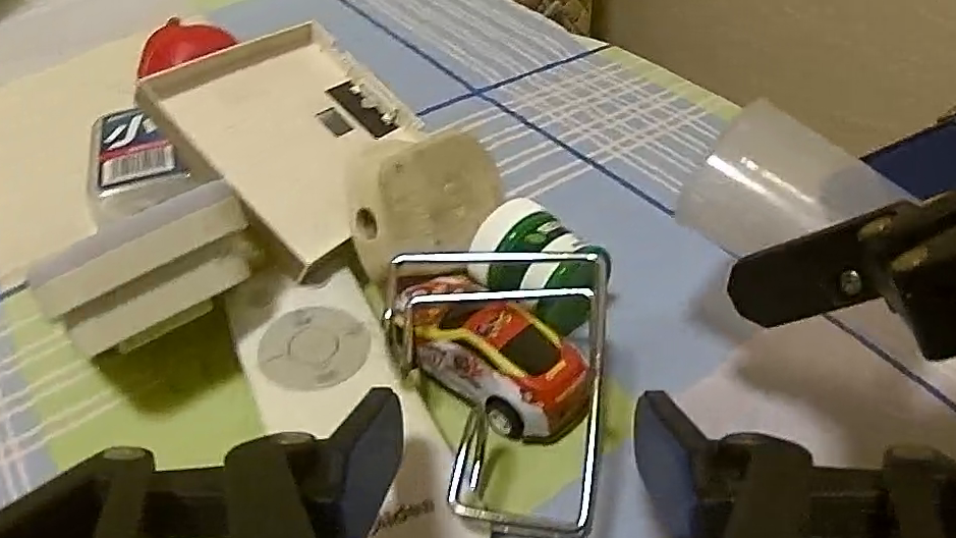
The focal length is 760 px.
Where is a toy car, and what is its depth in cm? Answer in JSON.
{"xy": [492, 354], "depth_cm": 19.6}
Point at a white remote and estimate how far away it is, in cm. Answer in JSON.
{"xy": [312, 348], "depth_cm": 20.0}
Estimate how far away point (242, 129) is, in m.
0.242
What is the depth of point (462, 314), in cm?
20.8
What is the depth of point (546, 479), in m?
0.189
